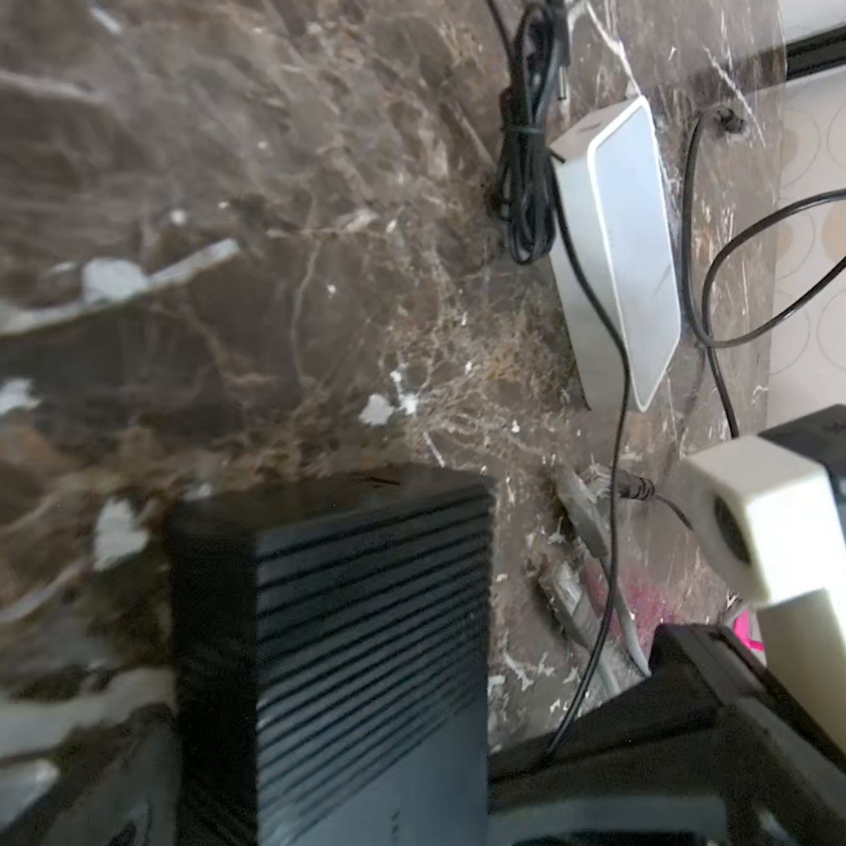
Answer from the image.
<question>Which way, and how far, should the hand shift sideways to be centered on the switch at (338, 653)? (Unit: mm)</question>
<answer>Something like 17 millimetres left.</answer>
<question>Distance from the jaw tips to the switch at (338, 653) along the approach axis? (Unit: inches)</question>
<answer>0.3 inches or so.</answer>
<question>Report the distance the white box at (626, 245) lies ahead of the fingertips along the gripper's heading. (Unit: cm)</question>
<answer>15.1 centimetres more.</answer>
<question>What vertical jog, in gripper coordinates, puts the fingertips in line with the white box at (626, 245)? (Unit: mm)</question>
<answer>The gripper should go 50 millimetres up.</answer>
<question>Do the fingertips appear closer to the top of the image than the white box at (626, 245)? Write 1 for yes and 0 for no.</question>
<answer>0.</answer>
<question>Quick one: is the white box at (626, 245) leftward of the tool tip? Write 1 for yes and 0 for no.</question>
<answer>0</answer>
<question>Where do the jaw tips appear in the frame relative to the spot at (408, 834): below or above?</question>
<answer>The jaw tips appear above the spot at (408, 834) in the frame.</answer>
